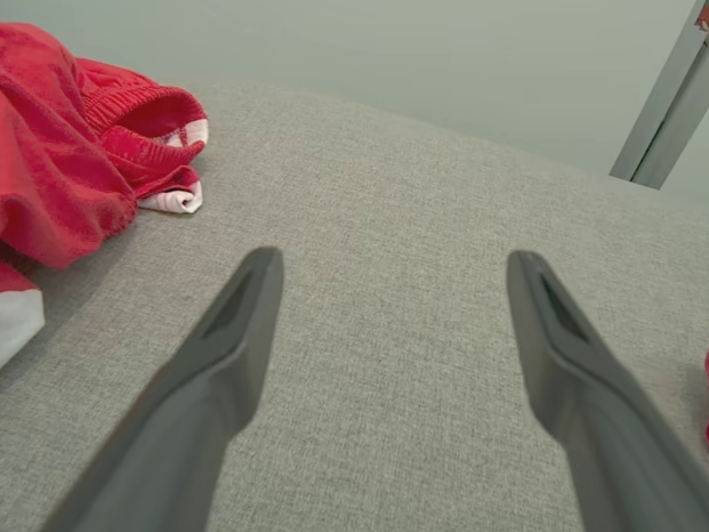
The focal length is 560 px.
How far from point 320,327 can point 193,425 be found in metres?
0.180

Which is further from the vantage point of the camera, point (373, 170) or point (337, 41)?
point (337, 41)

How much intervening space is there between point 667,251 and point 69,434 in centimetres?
35.7

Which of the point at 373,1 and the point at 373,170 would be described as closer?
the point at 373,170

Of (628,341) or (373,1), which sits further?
(373,1)

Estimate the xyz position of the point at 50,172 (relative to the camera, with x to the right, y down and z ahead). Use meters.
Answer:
(-0.115, -0.036, 0.212)

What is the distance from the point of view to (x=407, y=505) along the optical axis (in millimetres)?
201

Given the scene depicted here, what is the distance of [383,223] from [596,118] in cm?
54.5

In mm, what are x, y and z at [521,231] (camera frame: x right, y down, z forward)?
(105, -22, 346)

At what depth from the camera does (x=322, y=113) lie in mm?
448

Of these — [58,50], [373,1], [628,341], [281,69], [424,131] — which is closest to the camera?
[58,50]

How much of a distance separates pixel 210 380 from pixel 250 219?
0.233 metres

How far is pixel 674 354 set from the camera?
280 mm

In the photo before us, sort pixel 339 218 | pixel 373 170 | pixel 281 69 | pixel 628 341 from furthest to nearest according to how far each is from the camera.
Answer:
pixel 281 69, pixel 373 170, pixel 339 218, pixel 628 341

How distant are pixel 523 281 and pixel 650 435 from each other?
35 millimetres

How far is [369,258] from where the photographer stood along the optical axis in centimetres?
29.6

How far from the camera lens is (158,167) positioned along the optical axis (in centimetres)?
29.4

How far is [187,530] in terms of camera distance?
7.0cm

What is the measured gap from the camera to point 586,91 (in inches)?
28.33

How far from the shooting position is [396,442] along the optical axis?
0.714 ft

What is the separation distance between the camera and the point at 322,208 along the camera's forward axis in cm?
32.6

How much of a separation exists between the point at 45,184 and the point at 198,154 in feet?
0.388

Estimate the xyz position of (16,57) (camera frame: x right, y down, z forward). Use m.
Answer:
(-0.138, -0.085, 0.225)
